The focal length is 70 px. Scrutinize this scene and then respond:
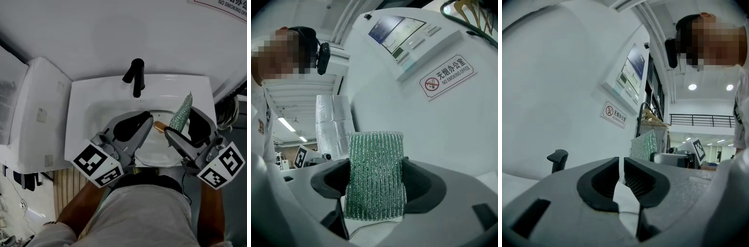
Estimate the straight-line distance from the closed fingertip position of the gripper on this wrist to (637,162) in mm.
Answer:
28

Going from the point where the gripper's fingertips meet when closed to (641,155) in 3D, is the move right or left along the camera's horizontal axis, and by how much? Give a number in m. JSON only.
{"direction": "right", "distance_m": 0.031}

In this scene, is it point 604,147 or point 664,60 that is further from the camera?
point 664,60

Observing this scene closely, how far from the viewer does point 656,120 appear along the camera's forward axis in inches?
36.41

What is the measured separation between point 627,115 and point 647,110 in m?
0.340

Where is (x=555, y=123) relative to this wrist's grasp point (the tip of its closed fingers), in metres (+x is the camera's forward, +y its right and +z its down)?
(0.115, -0.285, -0.049)

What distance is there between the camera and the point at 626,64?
0.521 m

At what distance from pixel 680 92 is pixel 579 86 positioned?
7203mm

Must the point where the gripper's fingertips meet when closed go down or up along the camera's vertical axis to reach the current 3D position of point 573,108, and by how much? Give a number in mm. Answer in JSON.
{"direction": "up", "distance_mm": 121}

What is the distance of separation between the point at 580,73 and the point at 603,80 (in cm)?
14.5

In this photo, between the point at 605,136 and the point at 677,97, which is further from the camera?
the point at 677,97

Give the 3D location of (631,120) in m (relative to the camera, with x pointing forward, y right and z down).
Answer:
(0.682, 0.057, -0.025)

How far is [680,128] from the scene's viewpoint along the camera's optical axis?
497.3 cm

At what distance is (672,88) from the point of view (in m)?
4.672

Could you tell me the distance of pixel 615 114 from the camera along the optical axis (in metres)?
0.518

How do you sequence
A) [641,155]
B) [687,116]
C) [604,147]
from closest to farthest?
1. [641,155]
2. [604,147]
3. [687,116]

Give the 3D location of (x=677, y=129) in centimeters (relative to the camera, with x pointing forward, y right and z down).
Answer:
(505.5, 408.2, 47.9)

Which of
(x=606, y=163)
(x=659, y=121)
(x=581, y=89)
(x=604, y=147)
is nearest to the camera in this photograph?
(x=606, y=163)

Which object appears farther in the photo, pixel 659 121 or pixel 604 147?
pixel 659 121

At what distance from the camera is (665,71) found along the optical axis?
3.462 meters

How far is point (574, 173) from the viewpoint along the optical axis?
0.052 metres

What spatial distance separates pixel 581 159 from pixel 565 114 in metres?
0.235

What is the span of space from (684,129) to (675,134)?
0.767 metres

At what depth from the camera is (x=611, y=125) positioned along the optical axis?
1.599ft

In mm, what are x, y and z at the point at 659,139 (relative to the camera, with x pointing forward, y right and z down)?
(911, 449, 207)

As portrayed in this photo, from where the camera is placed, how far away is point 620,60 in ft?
1.520

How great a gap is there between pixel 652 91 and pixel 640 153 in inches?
90.98
